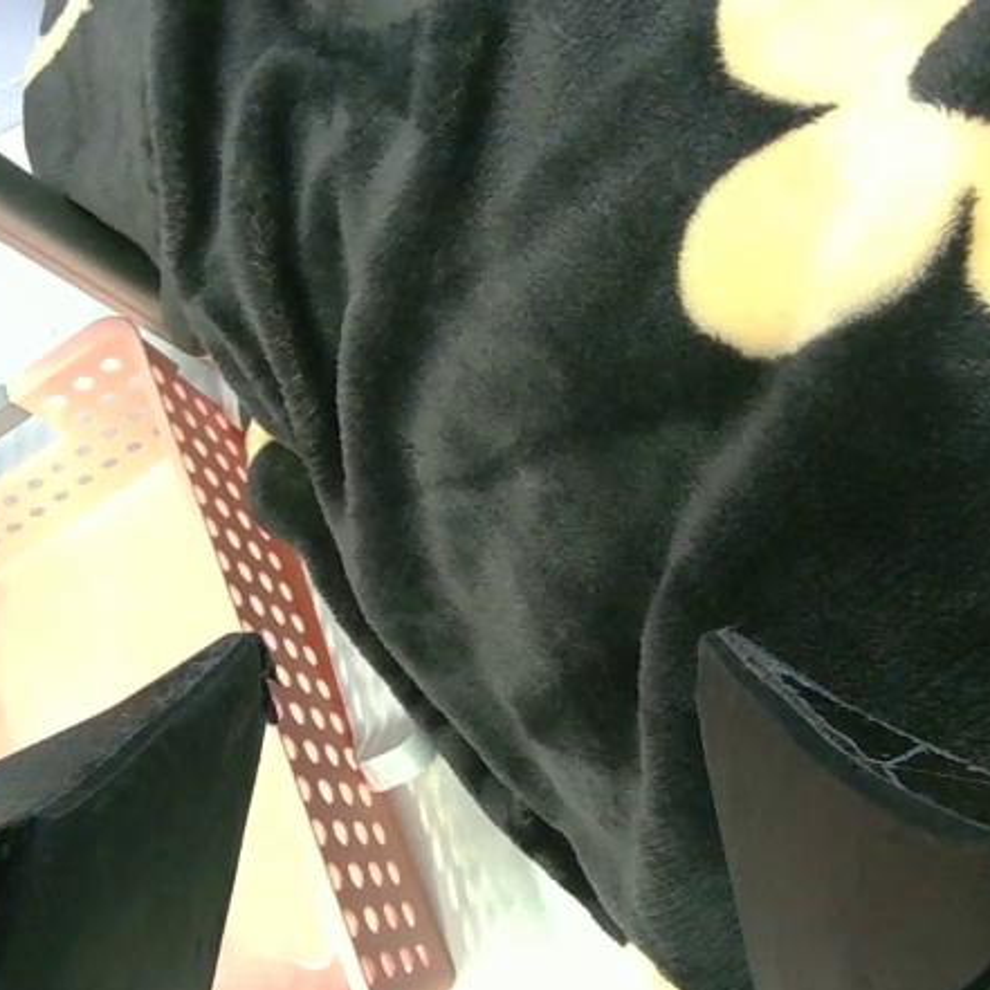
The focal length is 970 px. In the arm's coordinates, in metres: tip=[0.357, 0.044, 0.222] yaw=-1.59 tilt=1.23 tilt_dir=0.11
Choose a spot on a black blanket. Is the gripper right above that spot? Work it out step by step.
Black blanket: at (865, 331)
Spot straight below the gripper: (584, 707)
Gap right in the image: about 0.062 m
Gap up in the image: about 0.047 m
Image right, in the arm's axes = (cos(yaw), sin(yaw)) = (cos(-1.59), sin(-1.59)) = (-0.019, -1.000)
Image up, in the arm's axes = (-sin(yaw), cos(yaw)) = (1.000, -0.019)
Move = gap right * image right + gap up * image up = 0.062 * (-0.019, -1.000) + 0.047 * (1.000, -0.019) = (0.046, -0.063) m
Goal = tip + move = (0.357, 0.044) + (0.046, -0.063) = (0.403, -0.019) m
Length of the move = sqrt(0.046^2 + (-0.063)^2) = 0.078 m
Lined up (within 0.02 m)? 0.078 >= 0.02, so no
